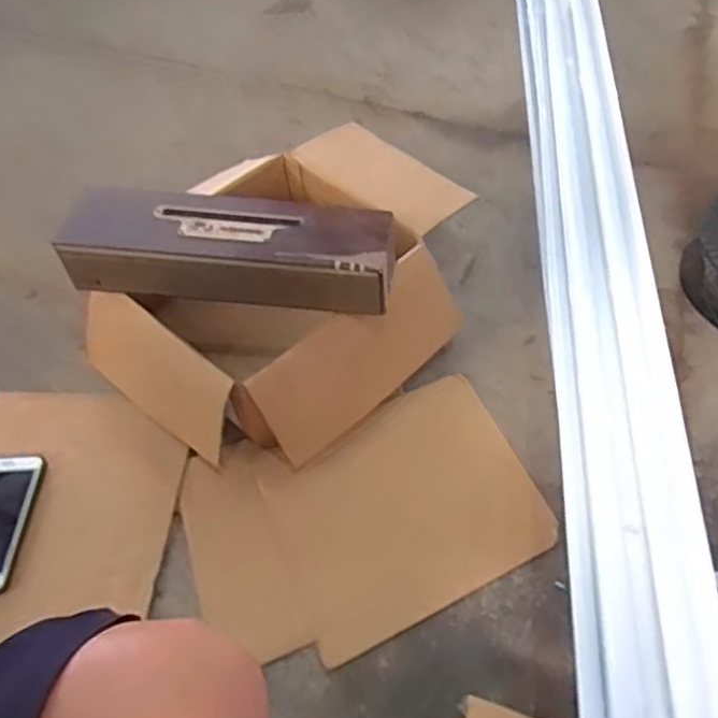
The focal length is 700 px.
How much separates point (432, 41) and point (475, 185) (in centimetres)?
38.1

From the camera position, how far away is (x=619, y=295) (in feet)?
2.65

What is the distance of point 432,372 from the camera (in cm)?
96.3

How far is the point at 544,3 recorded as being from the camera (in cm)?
120.6

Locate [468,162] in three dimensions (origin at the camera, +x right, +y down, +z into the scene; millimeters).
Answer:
(198, -354, 1206)

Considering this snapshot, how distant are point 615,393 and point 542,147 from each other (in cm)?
45.5

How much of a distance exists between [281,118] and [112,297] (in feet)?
1.86

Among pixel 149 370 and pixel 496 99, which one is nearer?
pixel 149 370

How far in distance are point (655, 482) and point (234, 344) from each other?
2.031 feet

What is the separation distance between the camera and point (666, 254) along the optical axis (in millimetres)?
1066

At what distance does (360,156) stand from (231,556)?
0.58 m

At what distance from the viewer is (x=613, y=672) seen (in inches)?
22.61

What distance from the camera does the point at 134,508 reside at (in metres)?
0.90

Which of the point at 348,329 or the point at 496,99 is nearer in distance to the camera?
the point at 348,329

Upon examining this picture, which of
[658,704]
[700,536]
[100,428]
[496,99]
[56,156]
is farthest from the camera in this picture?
[56,156]

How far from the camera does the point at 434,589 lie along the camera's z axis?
31.48 inches

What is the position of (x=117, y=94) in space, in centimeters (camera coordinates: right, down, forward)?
(-51.0, -57.9, 153.9)

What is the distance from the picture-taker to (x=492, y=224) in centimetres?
111.9

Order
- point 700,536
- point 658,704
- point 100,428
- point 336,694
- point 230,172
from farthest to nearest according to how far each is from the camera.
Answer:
point 230,172, point 100,428, point 336,694, point 700,536, point 658,704

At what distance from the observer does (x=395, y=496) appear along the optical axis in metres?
0.85

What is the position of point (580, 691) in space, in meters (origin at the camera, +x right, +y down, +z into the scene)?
(0.177, 0.256, 0.565)

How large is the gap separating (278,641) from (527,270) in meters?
0.60

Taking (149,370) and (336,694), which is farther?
(149,370)
